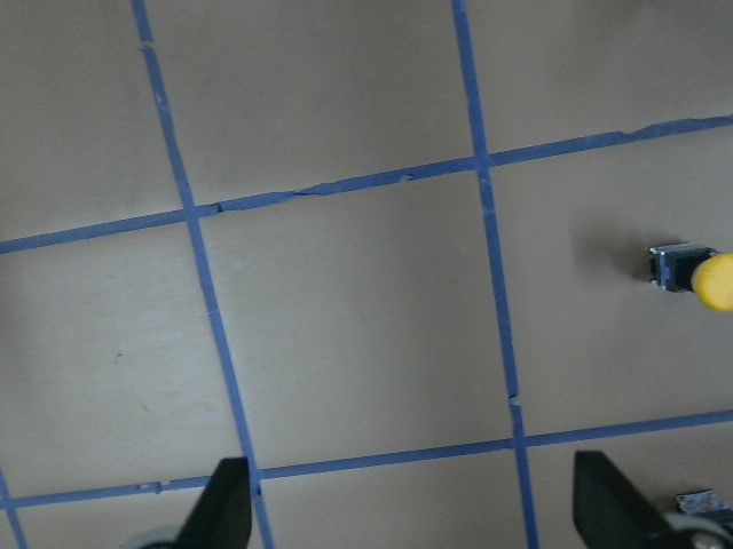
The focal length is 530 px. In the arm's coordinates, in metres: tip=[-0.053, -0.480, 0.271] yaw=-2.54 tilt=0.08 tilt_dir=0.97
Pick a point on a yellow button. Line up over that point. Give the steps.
Yellow button: at (714, 273)
Where the gripper would land: (412, 299)
Error right in the picture ~ 0.195 m
Error up in the picture ~ 0.028 m
Picture right, in the arm's axes = (cos(yaw), sin(yaw)) = (cos(-2.54), sin(-2.54)) = (-0.824, -0.566)
Picture up, in the arm's axes = (-sin(yaw), cos(yaw)) = (0.566, -0.824)
Move = error right * picture right + error up * picture up = 0.195 * (-0.824, -0.566) + 0.028 * (0.566, -0.824) = (-0.145, -0.133) m
Goal = tip + move = (-0.053, -0.480) + (-0.145, -0.133) = (-0.198, -0.613) m
Length of the move = sqrt((-0.145)**2 + (-0.133)**2) = 0.197 m
Lined up already (within 0.02 m)? 0.197 >= 0.02, so no
